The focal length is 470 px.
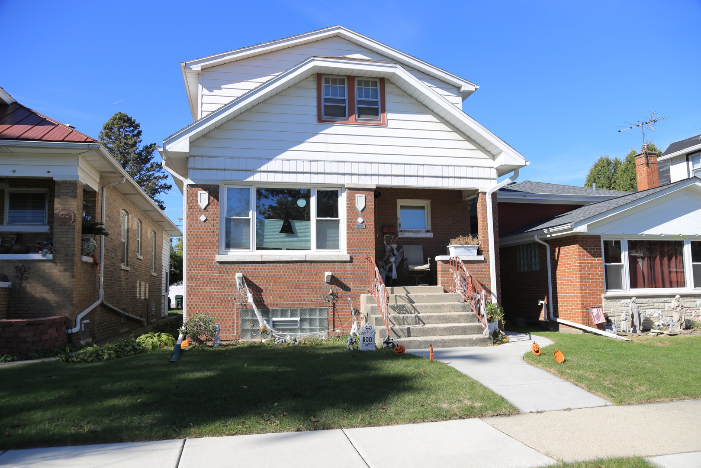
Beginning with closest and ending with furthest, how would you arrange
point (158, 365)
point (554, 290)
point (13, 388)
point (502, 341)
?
1. point (13, 388)
2. point (158, 365)
3. point (502, 341)
4. point (554, 290)

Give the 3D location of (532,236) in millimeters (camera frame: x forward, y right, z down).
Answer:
(13820, 5377, 83)

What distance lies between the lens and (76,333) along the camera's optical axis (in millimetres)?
10117

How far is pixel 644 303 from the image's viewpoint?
12758 mm

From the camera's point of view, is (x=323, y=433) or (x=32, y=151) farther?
(x=32, y=151)

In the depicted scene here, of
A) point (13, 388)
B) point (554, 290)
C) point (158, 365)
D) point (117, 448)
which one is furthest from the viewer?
point (554, 290)

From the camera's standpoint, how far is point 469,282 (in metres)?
10.8

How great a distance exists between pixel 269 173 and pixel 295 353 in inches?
170

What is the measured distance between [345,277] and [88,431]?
6866 millimetres

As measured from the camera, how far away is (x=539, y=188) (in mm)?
17703

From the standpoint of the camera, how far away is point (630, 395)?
20.0ft

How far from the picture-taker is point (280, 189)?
11164 mm

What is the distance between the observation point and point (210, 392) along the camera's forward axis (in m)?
5.95

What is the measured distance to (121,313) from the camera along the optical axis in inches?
527

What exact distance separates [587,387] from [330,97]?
27.7 ft

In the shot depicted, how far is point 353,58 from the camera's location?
1253 centimetres

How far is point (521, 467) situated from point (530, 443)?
616mm

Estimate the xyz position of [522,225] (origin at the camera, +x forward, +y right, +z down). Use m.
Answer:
(15.91, 5.84, -0.30)

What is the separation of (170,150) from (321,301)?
4706 millimetres

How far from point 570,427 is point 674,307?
9.96 m

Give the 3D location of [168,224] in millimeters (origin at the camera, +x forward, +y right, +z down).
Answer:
(21859, -8505, -454)

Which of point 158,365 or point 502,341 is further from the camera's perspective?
point 502,341
